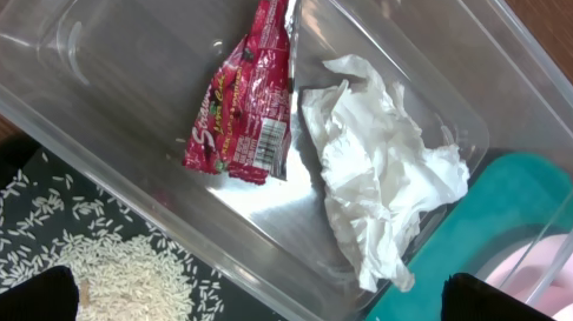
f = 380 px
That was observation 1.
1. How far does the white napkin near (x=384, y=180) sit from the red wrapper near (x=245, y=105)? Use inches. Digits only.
4.2
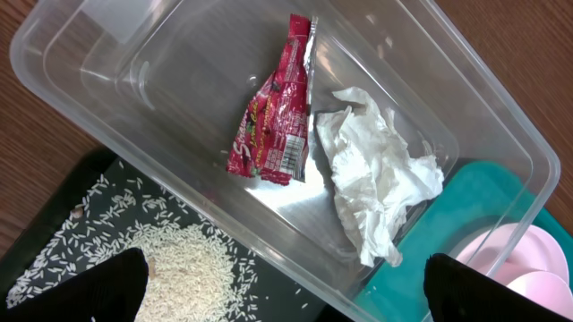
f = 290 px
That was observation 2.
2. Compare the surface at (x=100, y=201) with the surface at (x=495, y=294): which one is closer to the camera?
surface at (x=495, y=294)
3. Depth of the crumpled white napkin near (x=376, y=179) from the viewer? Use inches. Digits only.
10.2
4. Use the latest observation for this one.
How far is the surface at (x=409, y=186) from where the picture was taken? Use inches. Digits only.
10.2
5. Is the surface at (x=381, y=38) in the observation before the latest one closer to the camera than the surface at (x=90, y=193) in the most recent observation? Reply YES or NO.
NO
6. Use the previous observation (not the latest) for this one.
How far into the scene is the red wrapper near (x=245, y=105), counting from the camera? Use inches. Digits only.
9.5
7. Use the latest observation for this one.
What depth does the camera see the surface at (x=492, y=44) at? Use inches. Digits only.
12.5
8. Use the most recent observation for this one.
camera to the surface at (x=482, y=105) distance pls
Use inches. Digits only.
8.3
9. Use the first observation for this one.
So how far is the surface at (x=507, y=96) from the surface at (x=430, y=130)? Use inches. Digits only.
2.7
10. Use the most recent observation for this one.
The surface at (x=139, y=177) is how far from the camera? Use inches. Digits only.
9.8
